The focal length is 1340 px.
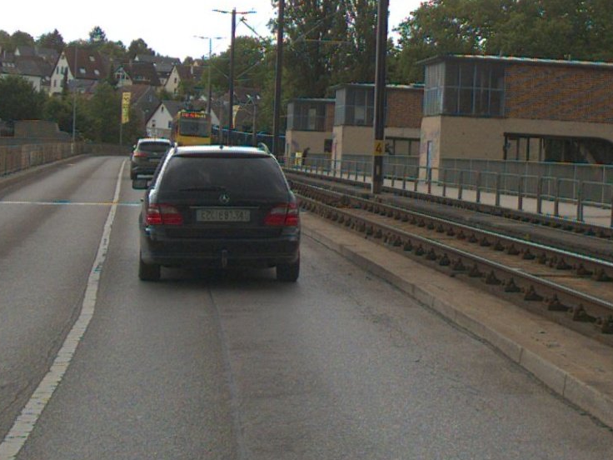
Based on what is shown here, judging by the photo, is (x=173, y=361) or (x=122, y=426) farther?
(x=173, y=361)

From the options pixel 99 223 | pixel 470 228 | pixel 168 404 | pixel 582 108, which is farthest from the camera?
pixel 582 108

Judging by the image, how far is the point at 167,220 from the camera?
13.6 m

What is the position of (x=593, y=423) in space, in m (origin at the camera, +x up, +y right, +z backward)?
(-1.04, 1.62, -7.64)

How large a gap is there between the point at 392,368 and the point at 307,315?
297 cm

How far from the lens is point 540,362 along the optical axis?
921 cm

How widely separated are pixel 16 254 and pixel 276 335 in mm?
7442

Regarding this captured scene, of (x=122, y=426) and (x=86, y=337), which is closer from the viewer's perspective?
(x=122, y=426)

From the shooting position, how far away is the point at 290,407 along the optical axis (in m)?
8.02

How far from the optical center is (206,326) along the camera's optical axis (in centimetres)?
1158

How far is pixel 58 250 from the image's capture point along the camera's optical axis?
18.2 meters

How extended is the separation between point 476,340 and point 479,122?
160ft

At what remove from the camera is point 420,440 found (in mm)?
7245

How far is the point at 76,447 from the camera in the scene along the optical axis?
6.97 meters

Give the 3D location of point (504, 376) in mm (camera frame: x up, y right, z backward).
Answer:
(-925, 1315, -9020)

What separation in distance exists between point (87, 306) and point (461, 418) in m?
5.61

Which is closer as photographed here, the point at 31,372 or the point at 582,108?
the point at 31,372

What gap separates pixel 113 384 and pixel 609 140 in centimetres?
5479

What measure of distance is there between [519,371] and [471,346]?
1.11 metres

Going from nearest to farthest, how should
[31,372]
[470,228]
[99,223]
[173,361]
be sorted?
[31,372]
[173,361]
[470,228]
[99,223]

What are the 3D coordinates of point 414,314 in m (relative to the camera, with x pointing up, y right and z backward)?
(-0.72, 0.97, -12.20)

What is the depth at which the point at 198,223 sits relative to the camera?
13.7 metres

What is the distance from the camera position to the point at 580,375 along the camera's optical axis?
841 centimetres
